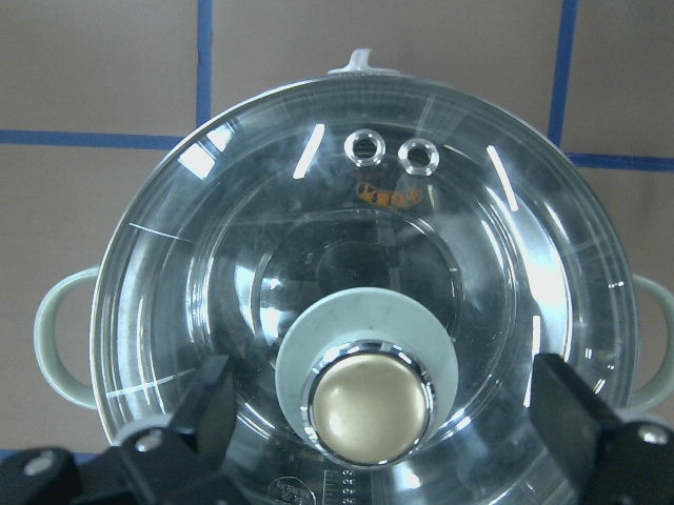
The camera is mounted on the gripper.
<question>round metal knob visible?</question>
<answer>Yes</answer>
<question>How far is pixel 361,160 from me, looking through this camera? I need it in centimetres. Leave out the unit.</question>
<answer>20</answer>
